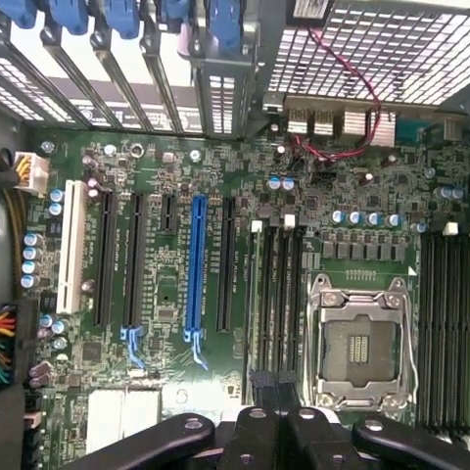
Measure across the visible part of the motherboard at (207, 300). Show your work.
Physical size ≈ 26.6 cm
Edge pixels: (37, 299), (418, 302)
Apparent size = √((418 − 37)² + (302 − 299)²) = 381 px
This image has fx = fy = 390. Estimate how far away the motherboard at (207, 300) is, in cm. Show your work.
Depth = focal length × physical size ÷ apparent size = 390 × 26.6 ÷ 381 = 27.2 cm
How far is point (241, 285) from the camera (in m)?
0.271
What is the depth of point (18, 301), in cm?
24.6
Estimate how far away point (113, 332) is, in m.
0.263
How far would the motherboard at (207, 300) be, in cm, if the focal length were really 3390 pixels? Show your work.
Depth = focal length × physical size ÷ apparent size = 3390 × 26.6 ÷ 381 = 236.7 cm
